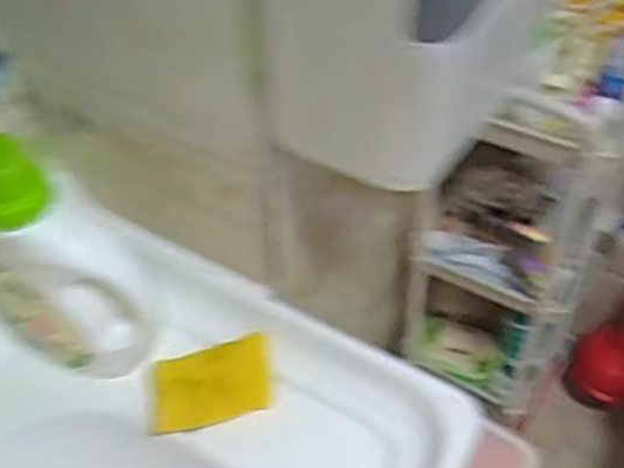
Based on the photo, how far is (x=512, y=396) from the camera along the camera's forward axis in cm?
122.1

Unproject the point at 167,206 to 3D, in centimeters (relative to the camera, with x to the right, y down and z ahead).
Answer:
(-12.2, -2.4, 70.0)

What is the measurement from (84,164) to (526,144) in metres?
0.421

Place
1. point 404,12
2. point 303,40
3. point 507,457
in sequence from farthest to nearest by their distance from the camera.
point 507,457 → point 303,40 → point 404,12

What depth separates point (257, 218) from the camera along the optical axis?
67.3 cm

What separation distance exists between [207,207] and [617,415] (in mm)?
1060

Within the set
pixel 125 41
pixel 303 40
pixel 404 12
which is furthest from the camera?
pixel 125 41

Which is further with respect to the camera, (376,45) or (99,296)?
(99,296)

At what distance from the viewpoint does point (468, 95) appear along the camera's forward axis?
0.568 meters

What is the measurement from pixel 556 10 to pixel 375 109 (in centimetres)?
40.8

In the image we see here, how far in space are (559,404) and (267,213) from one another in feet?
3.369

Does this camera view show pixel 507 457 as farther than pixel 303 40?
Yes

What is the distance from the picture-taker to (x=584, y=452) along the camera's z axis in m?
1.464

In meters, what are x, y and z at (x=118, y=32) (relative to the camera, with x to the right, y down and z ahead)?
(-0.144, -0.151, 0.615)

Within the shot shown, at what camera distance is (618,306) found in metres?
1.389

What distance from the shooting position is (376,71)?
1.711 feet

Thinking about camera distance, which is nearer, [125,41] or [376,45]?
[376,45]

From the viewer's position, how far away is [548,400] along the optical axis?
4.940 feet

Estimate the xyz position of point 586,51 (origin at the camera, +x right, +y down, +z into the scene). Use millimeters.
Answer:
(309, -206, 883)

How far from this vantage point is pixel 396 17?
0.477 m

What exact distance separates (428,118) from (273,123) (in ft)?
0.382

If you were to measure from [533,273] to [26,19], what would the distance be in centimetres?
66.5

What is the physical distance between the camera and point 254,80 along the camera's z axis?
57.1cm
